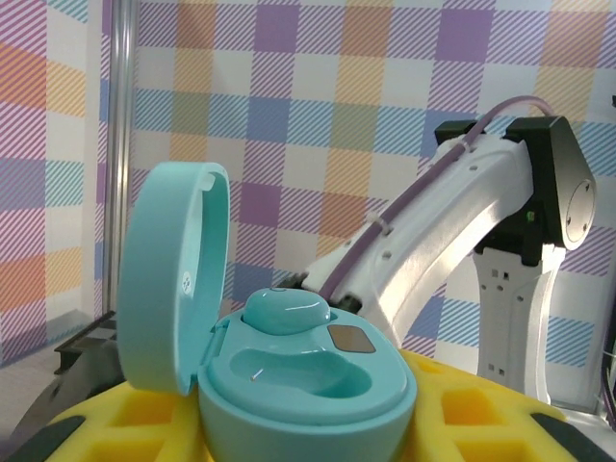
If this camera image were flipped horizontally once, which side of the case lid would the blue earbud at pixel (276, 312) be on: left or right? Left
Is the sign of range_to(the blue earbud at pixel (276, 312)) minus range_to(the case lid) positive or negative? Positive
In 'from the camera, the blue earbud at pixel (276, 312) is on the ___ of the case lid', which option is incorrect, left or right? Left
